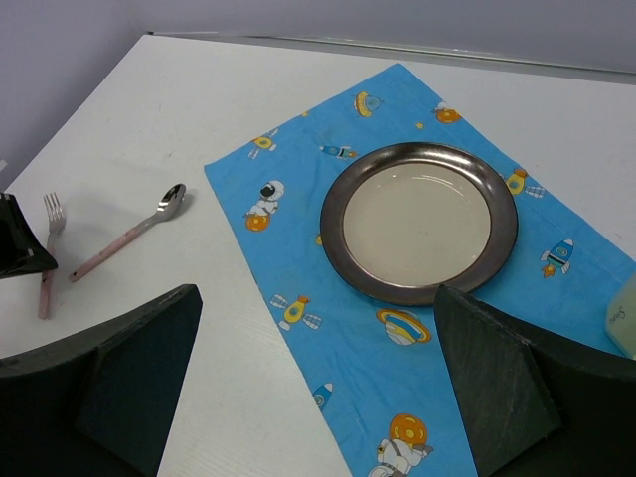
The horizontal offset in the image from the tool tip to the plate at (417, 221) is 123 millimetres right.
Lining my fingers up with the cloth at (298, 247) takes a sideways move of 22 millimetres left.
The forward distance from the fingertips along the gripper's axis to the cloth is 236 millimetres.
The gripper's remaining advance to be level with the plate is 243 millimetres.
